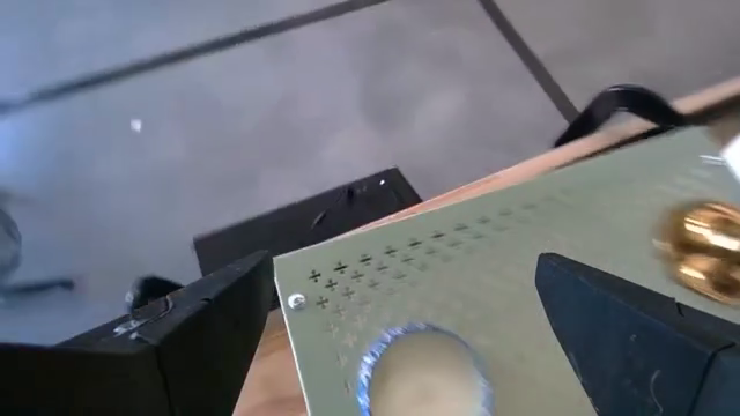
From the camera's viewpoint, the closer of the point at [545, 325] and the point at [579, 355] is the point at [579, 355].
The point at [722, 154] has a depth from the camera of 26.4 centimeters.
Of the point at [429, 79] and the point at [163, 348], the lower depth value goes to the point at [163, 348].
